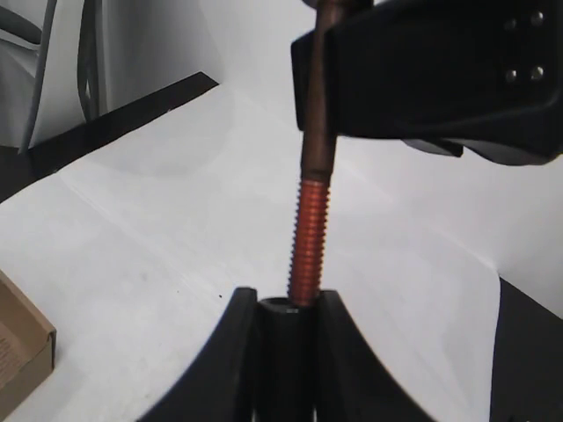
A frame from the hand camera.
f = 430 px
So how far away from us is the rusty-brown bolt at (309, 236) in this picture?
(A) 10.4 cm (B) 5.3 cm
A
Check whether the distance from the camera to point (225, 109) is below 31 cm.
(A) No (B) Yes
A
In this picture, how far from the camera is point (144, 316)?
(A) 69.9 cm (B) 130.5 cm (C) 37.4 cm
C
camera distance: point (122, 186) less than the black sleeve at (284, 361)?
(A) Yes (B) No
B
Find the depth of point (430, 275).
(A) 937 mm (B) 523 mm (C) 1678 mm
B
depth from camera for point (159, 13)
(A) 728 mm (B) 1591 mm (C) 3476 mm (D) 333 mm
A
